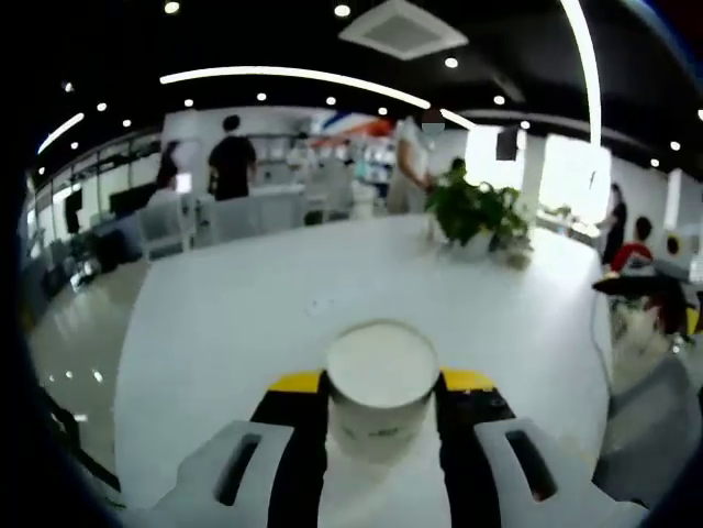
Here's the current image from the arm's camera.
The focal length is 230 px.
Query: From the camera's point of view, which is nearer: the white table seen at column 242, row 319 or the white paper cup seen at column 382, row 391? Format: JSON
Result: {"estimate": "white paper cup"}
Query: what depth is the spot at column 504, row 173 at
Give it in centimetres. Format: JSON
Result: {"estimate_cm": 446.1}
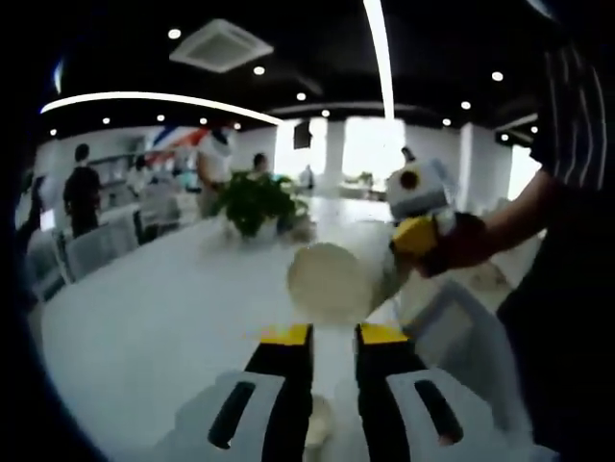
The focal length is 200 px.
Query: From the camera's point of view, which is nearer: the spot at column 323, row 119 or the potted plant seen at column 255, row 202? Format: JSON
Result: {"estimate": "potted plant seen at column 255, row 202"}
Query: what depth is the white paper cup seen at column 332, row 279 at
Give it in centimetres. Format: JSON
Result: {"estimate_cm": 11.9}
